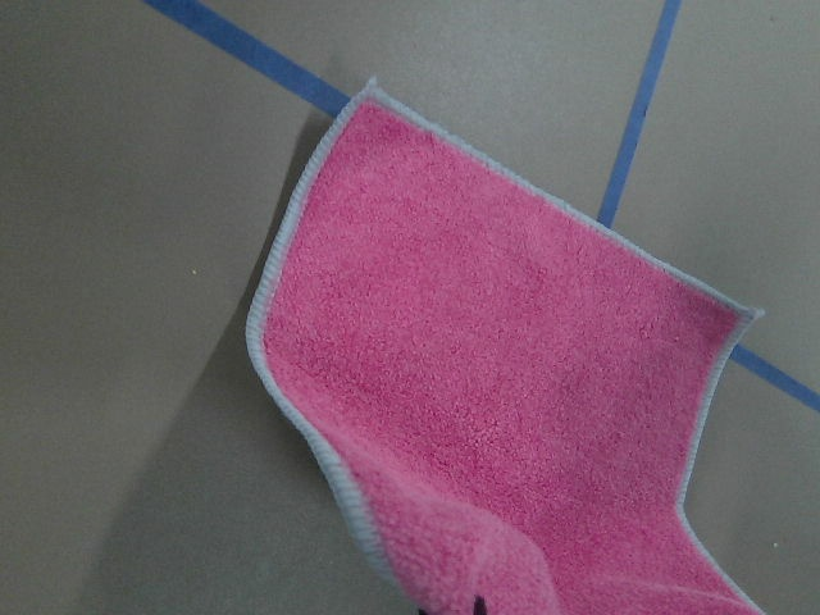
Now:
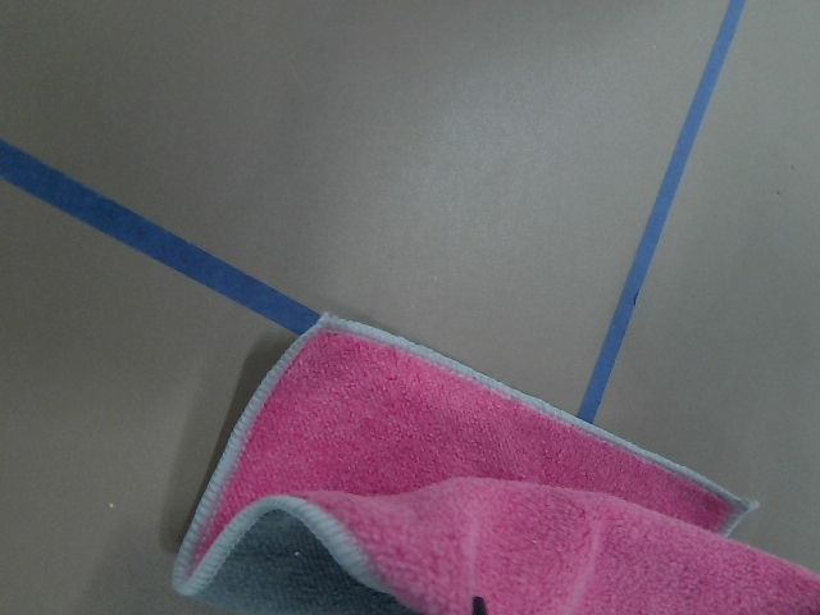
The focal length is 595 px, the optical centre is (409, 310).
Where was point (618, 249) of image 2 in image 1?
[628, 64]
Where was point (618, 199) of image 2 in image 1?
[627, 16]
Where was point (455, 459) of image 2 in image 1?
[488, 244]
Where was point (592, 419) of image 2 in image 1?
[610, 224]
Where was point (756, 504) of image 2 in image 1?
[762, 312]
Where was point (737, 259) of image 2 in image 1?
[738, 84]
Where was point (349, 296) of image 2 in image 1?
[386, 87]
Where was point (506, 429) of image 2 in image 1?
[533, 221]
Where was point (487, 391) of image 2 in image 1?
[514, 186]
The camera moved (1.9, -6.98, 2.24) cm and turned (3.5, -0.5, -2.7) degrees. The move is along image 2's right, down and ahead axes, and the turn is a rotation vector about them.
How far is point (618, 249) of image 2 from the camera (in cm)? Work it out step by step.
Match in image 1: (628, 64)
Lens distortion: small
Without the rotation = (628, 64) rotated by (-3.5, 0.5, 2.7) degrees = (639, 115)
Disparity in y = 115 - 249 = -134 px
Pixels from centre = 115 - 310 = -195 px
Depth = (focal length · move down - pixels from centre · move ahead) / disparity = (595 · (-6.98) - (-195) · 2.24) / (-134) = (-4153.1 - (-436.8)) / (-134) = -3716.3 / (-134) = 27.7 cm
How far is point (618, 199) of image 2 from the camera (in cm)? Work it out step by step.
Match in image 1: (627, 16)
Lens distortion: small
Without the rotation = (627, 16) rotated by (-3.5, 0.5, 2.7) degrees = (639, 69)
Disparity in y = 69 - 199 = -130 px
Pixels from centre = 69 - 310 = -241 px
Depth = (focal length · move down - pixels from centre · move ahead) / disparity = (595 · (-6.98) - (-241) · 2.24) / (-130) = (-4153.1 - (-539.84)) / (-130) = -3613.26 / (-130) = 27.8 cm
